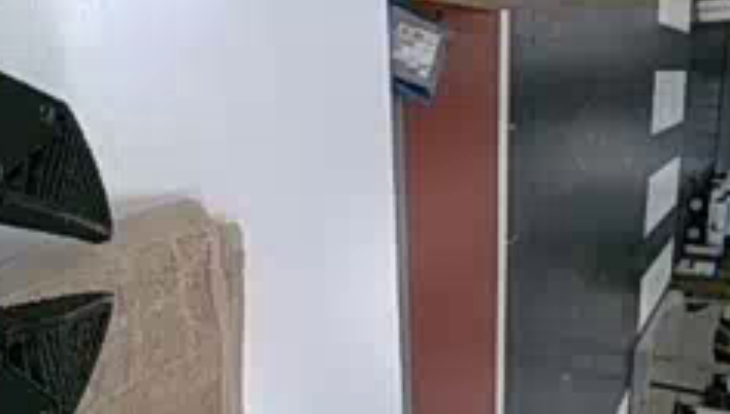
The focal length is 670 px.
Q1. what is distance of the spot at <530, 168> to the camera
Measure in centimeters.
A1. 339

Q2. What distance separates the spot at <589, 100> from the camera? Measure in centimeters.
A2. 427

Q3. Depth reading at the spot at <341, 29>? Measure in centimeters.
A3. 42

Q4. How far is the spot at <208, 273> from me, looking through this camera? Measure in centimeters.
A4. 33

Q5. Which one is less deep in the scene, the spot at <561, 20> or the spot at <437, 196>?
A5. spot at <437, 196>

